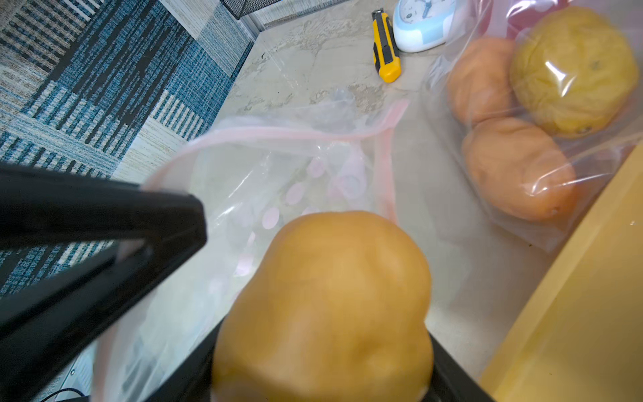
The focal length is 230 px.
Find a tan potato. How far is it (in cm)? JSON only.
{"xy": [521, 171], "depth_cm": 16.5}
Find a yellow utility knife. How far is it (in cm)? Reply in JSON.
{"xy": [385, 48], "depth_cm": 34.2}
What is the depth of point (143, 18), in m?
0.47
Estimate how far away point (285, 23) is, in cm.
57.8
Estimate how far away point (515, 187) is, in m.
0.17
